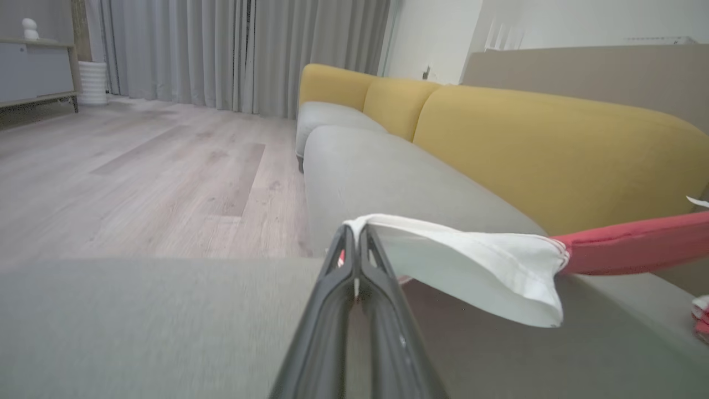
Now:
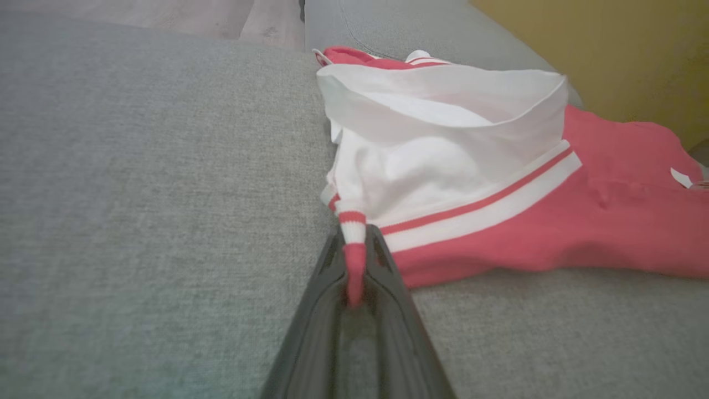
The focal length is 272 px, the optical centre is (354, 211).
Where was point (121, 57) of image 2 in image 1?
[203, 323]
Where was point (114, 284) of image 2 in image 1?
out of view
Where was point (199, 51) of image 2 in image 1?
[254, 299]
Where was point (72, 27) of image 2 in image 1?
[160, 289]
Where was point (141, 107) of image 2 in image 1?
[230, 383]
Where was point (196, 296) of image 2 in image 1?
out of view
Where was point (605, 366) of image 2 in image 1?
out of view
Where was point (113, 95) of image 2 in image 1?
[209, 372]
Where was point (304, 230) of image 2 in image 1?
out of view
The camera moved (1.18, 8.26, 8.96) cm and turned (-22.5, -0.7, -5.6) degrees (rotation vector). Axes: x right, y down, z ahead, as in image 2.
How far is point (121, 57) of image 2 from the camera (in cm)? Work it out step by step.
Same point in image 1: (203, 323)
Lens distortion: too large to triangulate
Estimated depth ≈ 15.8 cm
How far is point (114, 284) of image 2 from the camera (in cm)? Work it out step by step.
Same point in image 1: out of view, so can't triangulate
Estimated depth ≈ 7.7 cm
